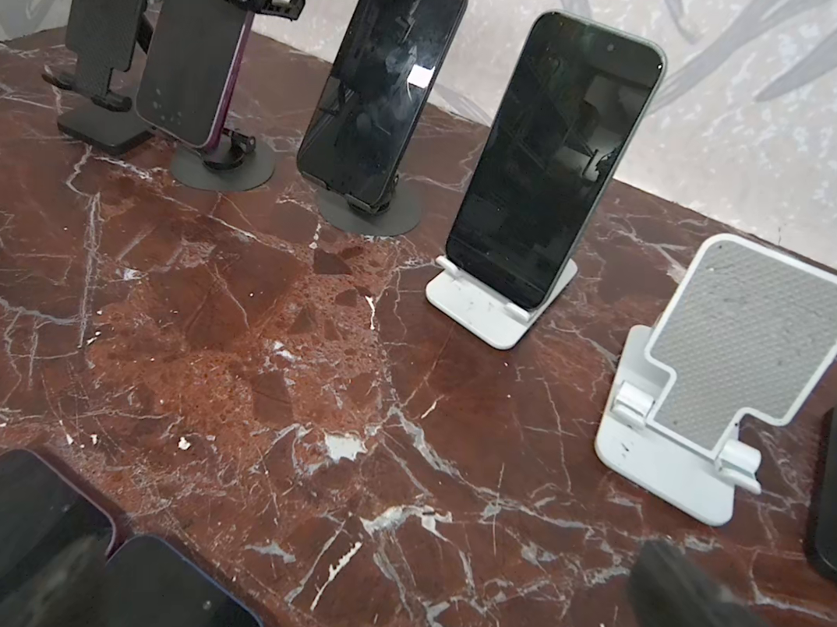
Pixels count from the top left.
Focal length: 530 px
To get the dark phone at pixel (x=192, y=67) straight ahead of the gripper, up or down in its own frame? Up.
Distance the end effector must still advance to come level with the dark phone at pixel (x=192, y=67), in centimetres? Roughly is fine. Around 32 cm.
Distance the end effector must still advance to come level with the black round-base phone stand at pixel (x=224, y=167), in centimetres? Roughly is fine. Around 35 cm.
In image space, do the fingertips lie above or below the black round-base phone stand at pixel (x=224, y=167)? Below.
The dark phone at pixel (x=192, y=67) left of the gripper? Yes.
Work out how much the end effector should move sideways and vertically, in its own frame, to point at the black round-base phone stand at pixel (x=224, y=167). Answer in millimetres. Left 118 mm and down 37 mm.
